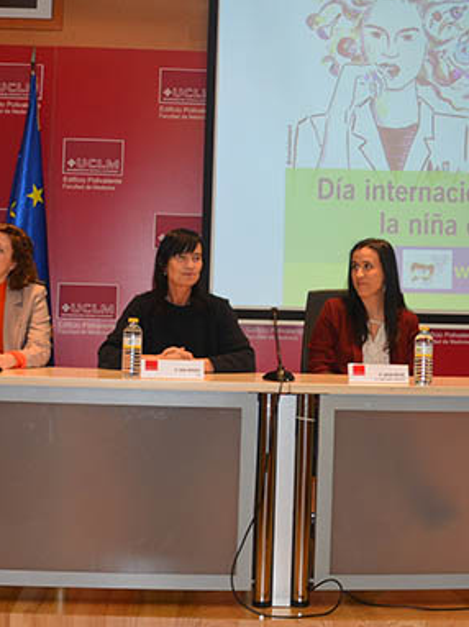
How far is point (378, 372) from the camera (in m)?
2.859
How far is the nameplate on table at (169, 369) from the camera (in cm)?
283.0
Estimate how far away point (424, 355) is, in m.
2.885
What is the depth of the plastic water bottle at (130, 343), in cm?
284.2
